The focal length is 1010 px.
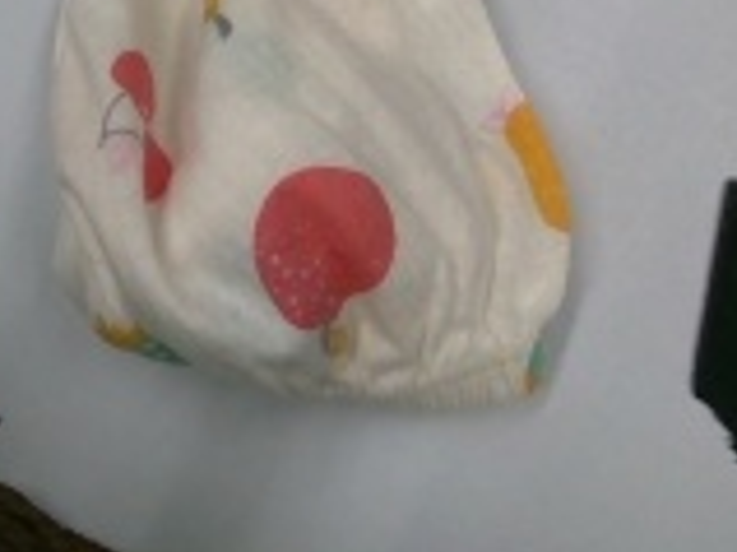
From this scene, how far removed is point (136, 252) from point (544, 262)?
85 millimetres

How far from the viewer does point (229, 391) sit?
233mm

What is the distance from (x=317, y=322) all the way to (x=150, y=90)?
0.183 feet

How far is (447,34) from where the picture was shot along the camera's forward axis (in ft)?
0.72

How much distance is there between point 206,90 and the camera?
18.9 centimetres

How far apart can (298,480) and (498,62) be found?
0.10 metres

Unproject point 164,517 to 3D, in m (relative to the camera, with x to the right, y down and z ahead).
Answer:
(-0.048, 0.056, 0.232)

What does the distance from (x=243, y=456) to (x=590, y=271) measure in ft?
0.29

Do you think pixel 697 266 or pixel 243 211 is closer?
pixel 243 211

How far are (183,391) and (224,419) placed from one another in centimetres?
1.2

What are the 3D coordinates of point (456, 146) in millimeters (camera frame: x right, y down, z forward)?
(18, -27, 212)

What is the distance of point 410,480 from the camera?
0.23m

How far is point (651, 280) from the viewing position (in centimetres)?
23.1

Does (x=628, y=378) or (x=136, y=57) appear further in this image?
(x=628, y=378)

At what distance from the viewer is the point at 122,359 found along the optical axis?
23.3 centimetres

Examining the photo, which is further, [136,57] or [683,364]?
[683,364]

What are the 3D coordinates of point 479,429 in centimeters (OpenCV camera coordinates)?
(2.4, 3.4, 23.1)

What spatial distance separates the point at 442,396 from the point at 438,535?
0.114 ft

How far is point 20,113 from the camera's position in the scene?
235 mm

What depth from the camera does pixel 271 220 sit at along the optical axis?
0.19 meters

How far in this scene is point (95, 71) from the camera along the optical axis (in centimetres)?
19.2
